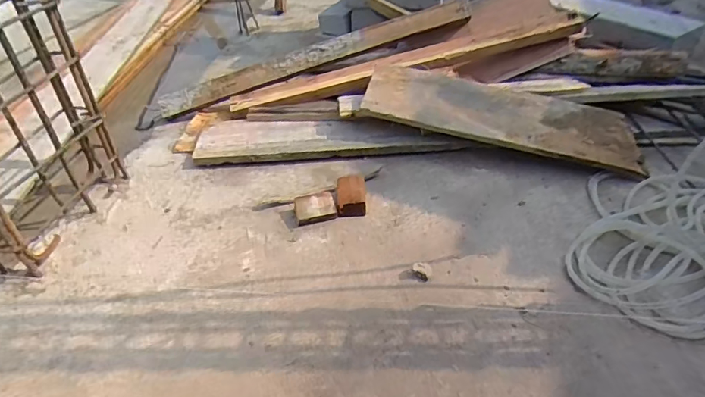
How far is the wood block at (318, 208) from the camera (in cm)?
99.3
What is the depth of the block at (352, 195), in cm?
101.4
